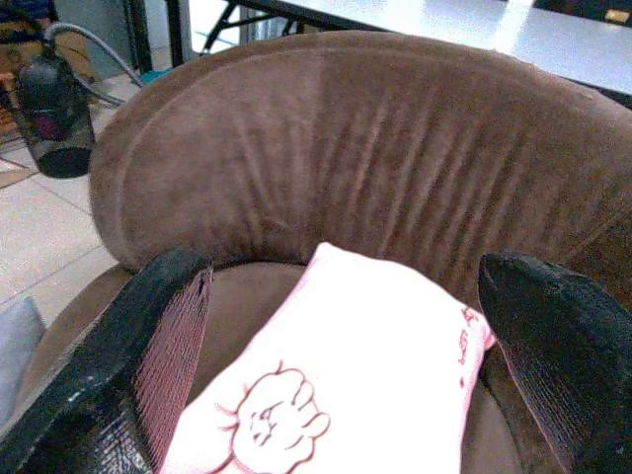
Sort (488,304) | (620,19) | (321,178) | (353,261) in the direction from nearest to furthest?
(488,304), (353,261), (321,178), (620,19)

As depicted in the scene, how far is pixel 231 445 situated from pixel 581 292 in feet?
0.918

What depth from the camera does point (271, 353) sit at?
35.5 cm

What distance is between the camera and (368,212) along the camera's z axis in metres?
0.575

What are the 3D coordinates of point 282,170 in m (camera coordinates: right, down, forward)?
(-0.046, -0.091, 0.586)

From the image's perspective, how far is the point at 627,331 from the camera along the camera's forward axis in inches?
2.47

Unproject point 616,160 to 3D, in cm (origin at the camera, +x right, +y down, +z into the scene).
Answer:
(33.5, -7.9, 43.9)

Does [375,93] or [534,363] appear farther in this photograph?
[375,93]

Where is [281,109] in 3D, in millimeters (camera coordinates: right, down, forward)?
(-46, -174, 564)

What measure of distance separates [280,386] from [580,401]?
28.3 centimetres

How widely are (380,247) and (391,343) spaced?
0.696ft

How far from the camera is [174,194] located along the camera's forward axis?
540mm

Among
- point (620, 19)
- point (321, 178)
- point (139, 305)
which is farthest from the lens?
point (620, 19)

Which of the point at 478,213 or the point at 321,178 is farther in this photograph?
the point at 321,178

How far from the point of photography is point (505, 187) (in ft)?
1.616

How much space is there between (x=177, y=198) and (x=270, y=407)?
33.4 centimetres

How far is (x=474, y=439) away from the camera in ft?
1.556

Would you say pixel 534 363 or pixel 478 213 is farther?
pixel 478 213

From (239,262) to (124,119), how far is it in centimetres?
26.5

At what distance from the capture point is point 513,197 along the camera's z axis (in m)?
0.487

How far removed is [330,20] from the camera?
68.9cm

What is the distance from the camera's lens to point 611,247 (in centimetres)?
42.1

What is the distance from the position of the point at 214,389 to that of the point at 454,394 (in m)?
0.221
